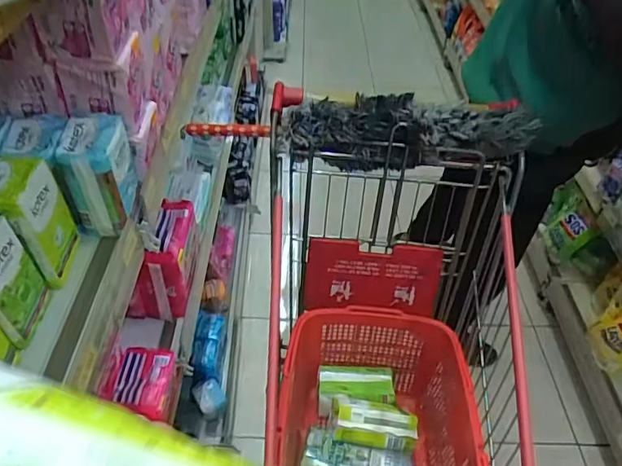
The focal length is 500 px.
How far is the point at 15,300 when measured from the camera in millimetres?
548

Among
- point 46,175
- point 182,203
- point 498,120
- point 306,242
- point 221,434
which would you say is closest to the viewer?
point 46,175

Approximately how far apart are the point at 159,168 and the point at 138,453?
803 millimetres

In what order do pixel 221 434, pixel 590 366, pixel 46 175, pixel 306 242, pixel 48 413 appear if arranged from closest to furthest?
pixel 48 413, pixel 46 175, pixel 306 242, pixel 221 434, pixel 590 366

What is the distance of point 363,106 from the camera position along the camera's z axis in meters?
0.825

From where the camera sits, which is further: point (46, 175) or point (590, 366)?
point (590, 366)

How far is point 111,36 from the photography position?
61.8 centimetres

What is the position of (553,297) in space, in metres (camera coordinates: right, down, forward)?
(0.854, 0.229, 1.764)

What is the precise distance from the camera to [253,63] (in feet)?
8.543

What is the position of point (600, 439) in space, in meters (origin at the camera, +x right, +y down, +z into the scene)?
(0.849, 0.606, 1.467)

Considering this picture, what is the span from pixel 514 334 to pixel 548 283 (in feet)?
3.907

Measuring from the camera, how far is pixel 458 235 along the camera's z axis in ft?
3.078

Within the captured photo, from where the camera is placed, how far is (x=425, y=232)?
0.937m

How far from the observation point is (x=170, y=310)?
103.9cm

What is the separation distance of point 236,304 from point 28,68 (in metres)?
1.151

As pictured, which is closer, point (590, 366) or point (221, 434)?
point (221, 434)

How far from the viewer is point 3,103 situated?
2.182ft

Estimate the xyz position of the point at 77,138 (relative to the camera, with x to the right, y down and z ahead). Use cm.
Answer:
(-30.3, -12.3, 64.9)

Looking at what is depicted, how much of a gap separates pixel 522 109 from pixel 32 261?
0.747 meters

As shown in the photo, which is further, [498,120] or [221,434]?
[221,434]

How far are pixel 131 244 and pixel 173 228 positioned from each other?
1.068ft

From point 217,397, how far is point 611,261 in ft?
4.494

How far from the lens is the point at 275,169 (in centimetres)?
88.2
